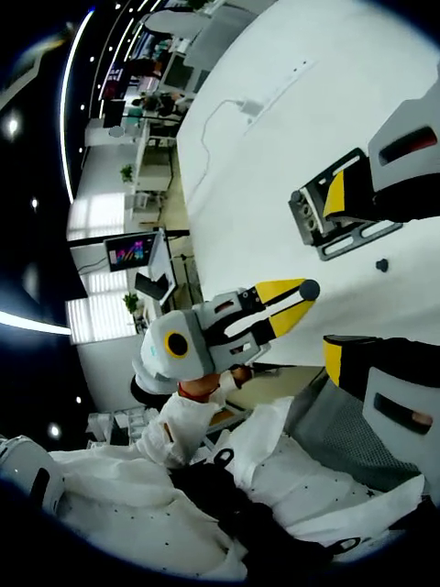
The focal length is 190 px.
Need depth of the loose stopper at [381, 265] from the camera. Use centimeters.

It's about 20.4 cm away.

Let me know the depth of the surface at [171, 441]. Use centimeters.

I'd estimate 23.1 cm.

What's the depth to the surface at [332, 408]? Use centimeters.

It's about 23.2 cm away.

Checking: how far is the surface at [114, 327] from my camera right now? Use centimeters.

I'd say 359.3 cm.

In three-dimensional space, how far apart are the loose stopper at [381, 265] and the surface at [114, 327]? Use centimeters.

I get 448.1 cm.

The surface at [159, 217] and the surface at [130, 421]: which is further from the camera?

The surface at [159, 217].

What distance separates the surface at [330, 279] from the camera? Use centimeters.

The surface at [330, 279] sits about 29.2 cm away.

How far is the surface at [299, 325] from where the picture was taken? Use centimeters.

Looks like 35.9 cm.

